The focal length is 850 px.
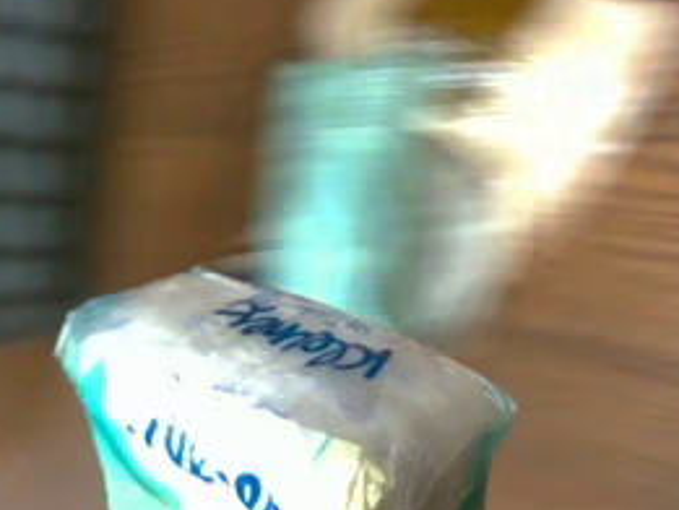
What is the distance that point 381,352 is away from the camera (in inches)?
4.02

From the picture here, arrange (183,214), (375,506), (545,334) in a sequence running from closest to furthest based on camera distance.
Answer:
1. (375,506)
2. (545,334)
3. (183,214)

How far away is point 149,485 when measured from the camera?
0.345 feet

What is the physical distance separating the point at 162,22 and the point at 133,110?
66mm

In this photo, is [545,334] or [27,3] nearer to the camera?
[545,334]

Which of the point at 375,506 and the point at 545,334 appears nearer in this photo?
the point at 375,506

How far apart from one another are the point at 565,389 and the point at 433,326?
0.195 feet

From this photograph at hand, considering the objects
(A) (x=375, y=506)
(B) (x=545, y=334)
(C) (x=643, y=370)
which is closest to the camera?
(A) (x=375, y=506)

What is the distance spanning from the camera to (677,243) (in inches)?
11.55

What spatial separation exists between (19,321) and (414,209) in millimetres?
359

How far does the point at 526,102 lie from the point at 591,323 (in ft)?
0.288

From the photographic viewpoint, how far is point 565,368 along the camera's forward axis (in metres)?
0.324

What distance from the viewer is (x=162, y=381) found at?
100 millimetres

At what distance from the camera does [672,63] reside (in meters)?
0.301

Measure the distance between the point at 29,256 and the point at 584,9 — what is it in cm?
40.9

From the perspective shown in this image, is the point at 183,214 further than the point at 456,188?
Yes

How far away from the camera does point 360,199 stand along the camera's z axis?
333 mm

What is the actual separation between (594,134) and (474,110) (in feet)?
0.151

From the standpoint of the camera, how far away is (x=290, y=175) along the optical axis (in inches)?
14.54

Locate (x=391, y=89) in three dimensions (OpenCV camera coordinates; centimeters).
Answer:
(2.1, -6.4, 33.4)

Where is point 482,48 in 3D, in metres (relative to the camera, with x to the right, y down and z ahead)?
(0.056, -0.080, 0.333)

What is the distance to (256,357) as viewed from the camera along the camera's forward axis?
0.100m

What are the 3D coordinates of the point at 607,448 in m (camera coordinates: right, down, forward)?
(0.100, 0.072, 0.307)
